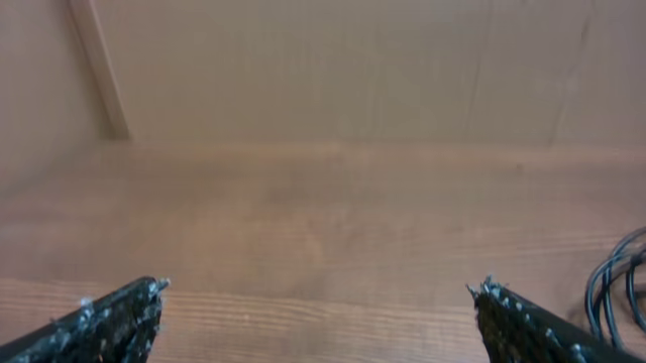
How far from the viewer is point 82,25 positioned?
592 mm

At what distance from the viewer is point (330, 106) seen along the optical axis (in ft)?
1.984

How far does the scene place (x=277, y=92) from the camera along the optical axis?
605mm

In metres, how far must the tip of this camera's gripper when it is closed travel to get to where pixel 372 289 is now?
0.232

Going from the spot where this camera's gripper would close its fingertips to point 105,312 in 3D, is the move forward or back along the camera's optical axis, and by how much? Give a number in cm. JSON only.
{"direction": "back", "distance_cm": 2.4}

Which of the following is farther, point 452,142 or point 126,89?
point 126,89

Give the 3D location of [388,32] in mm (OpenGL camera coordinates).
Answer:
(104, 244, -533)

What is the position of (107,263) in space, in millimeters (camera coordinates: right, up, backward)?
(-240, -90, -359)

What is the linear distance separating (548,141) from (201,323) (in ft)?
2.015

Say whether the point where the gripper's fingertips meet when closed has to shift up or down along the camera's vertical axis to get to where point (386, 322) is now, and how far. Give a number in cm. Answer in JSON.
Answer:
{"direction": "down", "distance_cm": 8.7}

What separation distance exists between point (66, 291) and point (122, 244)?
74 mm

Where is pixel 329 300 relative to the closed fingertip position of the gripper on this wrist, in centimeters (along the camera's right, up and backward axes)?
(0.6, -7.6, -20.8)

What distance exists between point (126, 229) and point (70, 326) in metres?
0.405

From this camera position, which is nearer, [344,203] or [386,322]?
[386,322]

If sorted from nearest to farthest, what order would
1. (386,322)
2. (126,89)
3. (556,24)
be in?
(386,322) → (556,24) → (126,89)

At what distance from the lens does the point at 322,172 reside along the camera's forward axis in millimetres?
517

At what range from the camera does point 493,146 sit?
22.46 inches

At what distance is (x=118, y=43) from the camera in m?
0.599

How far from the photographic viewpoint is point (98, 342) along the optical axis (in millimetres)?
69

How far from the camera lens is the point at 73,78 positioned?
0.620 m

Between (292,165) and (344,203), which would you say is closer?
(344,203)

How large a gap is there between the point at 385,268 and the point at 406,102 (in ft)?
1.147

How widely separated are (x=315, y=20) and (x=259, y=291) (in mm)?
436

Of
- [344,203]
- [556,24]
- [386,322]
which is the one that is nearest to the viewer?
[386,322]

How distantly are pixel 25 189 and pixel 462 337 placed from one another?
655 mm

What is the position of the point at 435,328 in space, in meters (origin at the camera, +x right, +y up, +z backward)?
(0.093, -0.123, -0.273)

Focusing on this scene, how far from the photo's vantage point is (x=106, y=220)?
434 mm
